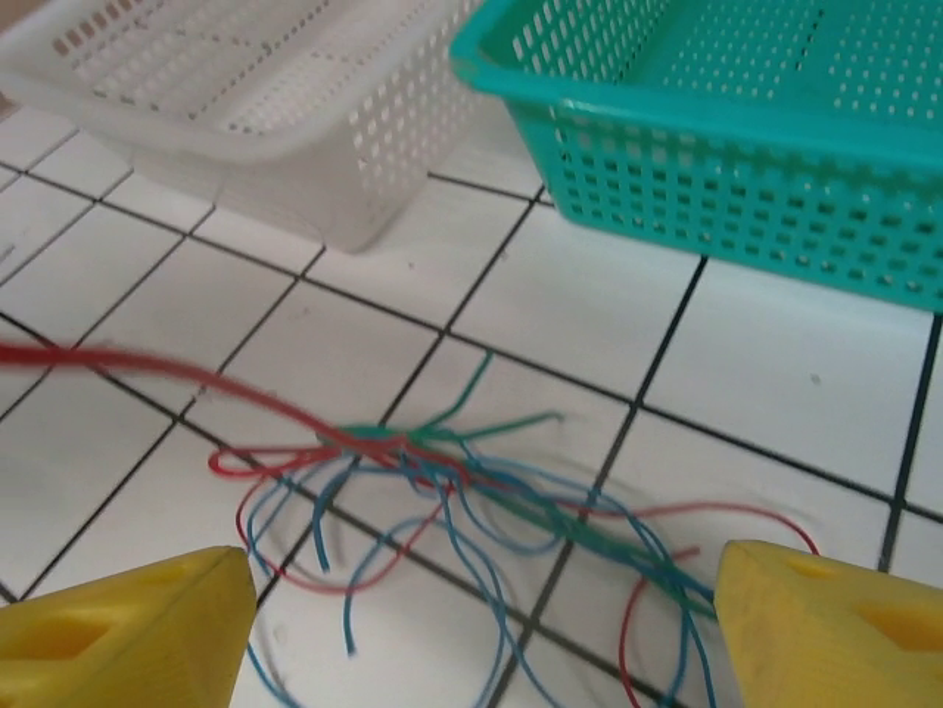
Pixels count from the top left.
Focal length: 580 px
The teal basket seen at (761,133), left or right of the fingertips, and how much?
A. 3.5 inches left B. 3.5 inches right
B
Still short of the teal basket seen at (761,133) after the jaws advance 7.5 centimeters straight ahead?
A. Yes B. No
A
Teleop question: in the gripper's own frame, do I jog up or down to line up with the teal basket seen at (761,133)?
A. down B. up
B
